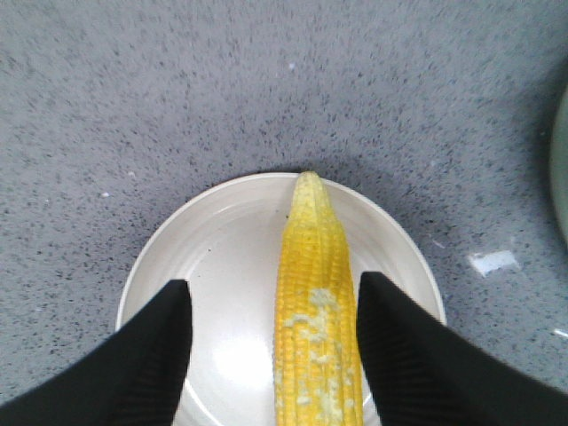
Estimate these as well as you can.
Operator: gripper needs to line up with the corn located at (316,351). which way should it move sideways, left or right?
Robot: right
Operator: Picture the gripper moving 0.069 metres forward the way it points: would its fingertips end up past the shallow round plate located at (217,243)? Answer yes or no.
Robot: no
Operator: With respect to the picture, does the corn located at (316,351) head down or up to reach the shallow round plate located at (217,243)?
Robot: up
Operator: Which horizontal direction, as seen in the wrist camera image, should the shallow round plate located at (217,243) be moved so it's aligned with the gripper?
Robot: right
